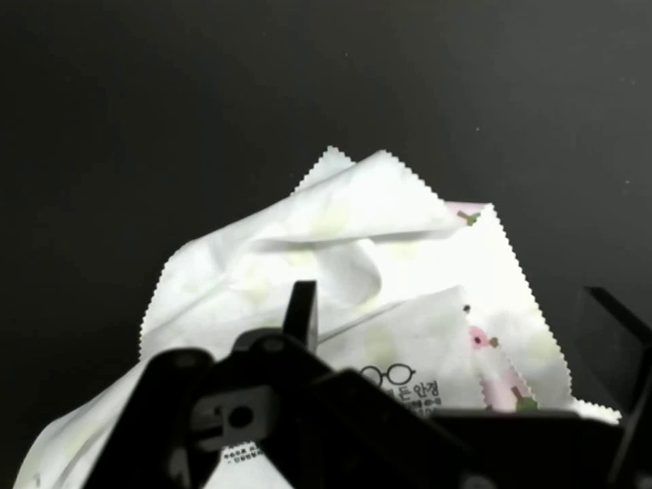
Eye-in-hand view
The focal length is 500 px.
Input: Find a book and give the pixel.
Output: I can't spot any book.
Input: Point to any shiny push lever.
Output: I can't spot any shiny push lever.
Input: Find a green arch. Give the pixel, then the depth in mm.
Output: The camera can't see the green arch from here.
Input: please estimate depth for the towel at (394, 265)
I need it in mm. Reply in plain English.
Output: It's roughly 212 millimetres from the lens.
